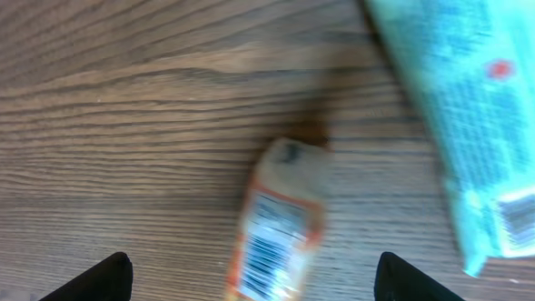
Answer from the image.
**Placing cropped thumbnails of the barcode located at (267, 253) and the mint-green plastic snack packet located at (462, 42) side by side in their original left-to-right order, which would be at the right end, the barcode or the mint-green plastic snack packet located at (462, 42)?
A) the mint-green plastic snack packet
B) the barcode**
A) the mint-green plastic snack packet

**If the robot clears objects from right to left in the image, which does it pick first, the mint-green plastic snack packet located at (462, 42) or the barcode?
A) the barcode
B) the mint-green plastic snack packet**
B) the mint-green plastic snack packet

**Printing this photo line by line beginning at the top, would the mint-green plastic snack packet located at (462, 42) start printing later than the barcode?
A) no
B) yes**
A) no

